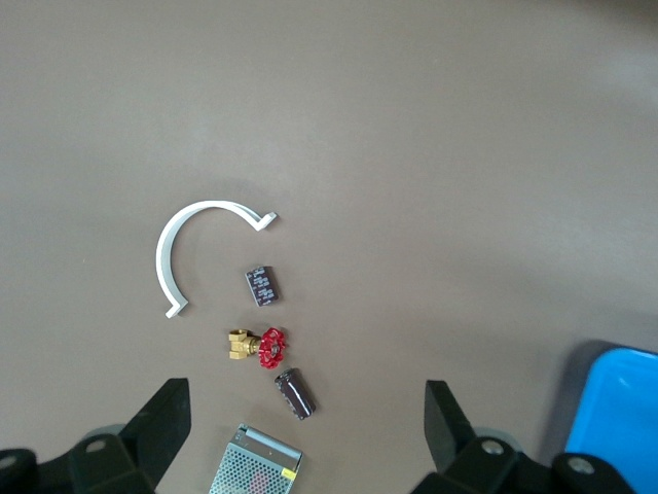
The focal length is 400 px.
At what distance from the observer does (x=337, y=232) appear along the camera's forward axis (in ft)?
1.697

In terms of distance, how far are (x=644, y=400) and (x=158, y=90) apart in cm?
73.4

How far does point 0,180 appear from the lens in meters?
0.567

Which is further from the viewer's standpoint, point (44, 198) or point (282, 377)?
point (44, 198)

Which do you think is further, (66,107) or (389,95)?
(66,107)

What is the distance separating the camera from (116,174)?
1.791ft

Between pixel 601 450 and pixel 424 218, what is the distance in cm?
37.0

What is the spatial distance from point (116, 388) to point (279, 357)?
0.859 ft

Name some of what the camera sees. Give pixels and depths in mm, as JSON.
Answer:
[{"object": "capacitor", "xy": [295, 393], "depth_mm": 523}]

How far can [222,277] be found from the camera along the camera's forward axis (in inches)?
21.38

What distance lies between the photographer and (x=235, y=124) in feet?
1.701

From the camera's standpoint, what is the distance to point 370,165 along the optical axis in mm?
504

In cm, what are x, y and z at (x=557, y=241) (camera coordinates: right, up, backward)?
(27.7, 1.2, -48.6)

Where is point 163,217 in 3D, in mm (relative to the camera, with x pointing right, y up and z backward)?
(-230, 46, -544)

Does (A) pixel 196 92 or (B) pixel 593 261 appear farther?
(A) pixel 196 92

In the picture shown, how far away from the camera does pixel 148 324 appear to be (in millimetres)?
564

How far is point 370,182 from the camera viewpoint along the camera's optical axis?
506 mm

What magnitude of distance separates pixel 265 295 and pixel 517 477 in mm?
434
